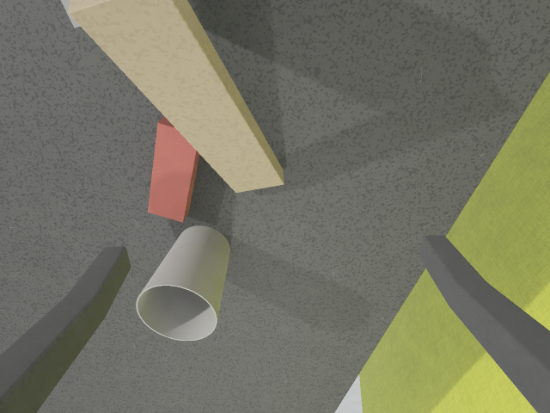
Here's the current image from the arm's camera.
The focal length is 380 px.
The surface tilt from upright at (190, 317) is 5°.
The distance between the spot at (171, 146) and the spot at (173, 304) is 15.9 centimetres.
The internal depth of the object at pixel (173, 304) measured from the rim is 8.9 centimetres.
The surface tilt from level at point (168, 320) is 85°.
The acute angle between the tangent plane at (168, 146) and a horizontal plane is 0°.
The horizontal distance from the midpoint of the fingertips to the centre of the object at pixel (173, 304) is 20.0 centimetres.
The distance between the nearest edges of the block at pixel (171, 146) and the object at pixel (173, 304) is 1.6 centimetres.
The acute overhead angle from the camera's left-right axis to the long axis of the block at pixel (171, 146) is 74°.
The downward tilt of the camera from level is 56°.
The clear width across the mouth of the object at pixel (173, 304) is 7.1 centimetres.
